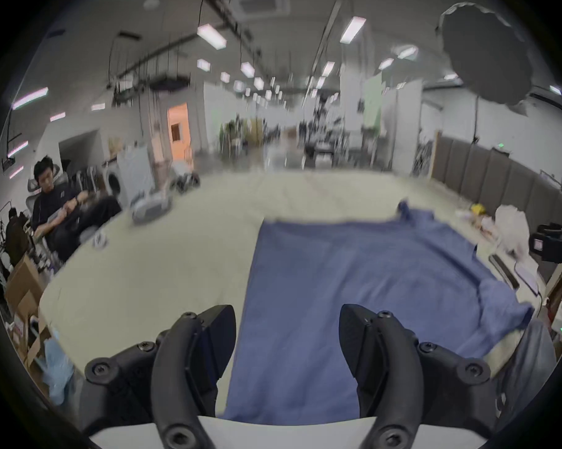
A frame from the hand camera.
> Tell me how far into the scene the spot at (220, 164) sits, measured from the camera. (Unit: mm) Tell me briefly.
I'd estimate 4346 mm.
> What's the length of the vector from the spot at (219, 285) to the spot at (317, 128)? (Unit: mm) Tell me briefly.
They're about 4119 mm apart.
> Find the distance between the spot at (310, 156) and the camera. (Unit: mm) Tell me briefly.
About 3829 mm.
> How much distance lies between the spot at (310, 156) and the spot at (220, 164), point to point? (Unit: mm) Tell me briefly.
Looks like 2356 mm.
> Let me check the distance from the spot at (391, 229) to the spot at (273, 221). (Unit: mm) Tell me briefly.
Just about 377 mm.
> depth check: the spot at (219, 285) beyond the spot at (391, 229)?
no
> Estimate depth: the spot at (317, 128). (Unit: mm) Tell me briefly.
The spot at (317, 128) sits about 3585 mm away.
